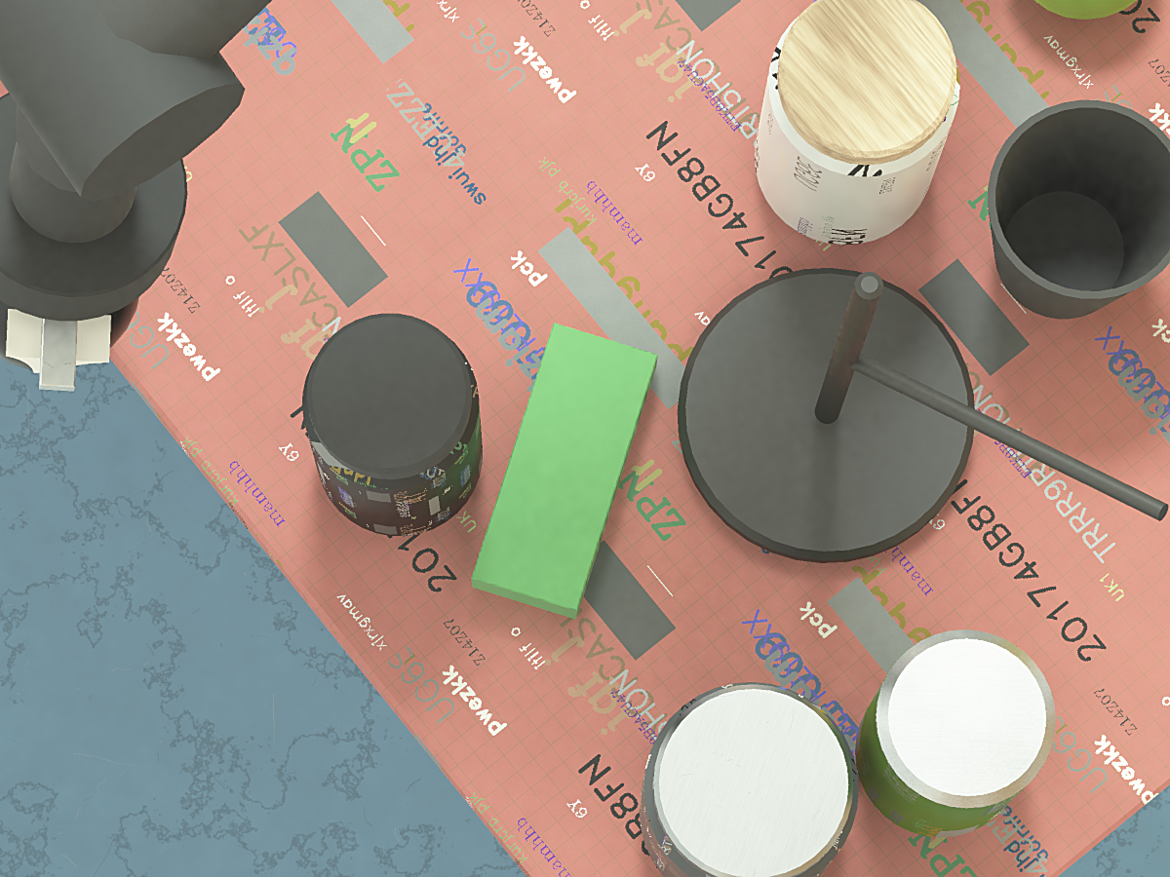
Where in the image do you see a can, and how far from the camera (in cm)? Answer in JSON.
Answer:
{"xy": [955, 733], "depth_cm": 165.1}

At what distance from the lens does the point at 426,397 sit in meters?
1.66

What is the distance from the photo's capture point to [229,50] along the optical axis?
1.82 meters

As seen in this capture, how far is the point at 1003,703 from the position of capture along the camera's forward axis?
1.65 meters

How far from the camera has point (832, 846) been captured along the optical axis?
5.497ft

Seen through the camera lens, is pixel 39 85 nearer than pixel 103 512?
Yes

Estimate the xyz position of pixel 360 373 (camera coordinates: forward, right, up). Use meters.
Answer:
(1.660, -0.083, 0.024)

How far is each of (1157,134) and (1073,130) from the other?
38mm

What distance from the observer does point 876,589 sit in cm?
178.4

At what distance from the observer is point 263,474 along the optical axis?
5.872 ft

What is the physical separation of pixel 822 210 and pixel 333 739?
1.00m

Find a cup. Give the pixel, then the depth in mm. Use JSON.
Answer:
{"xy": [1080, 208], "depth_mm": 1808}

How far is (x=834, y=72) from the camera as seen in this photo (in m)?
1.68

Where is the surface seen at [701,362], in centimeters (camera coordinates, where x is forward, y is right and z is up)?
(178.5, 4.6, 3.0)

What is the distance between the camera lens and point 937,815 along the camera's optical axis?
66.34 inches

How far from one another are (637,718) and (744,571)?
0.07 m

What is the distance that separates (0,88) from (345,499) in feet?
0.77

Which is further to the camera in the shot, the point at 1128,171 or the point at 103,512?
the point at 103,512

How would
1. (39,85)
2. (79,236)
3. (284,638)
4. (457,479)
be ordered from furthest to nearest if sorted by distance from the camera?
(284,638), (457,479), (79,236), (39,85)
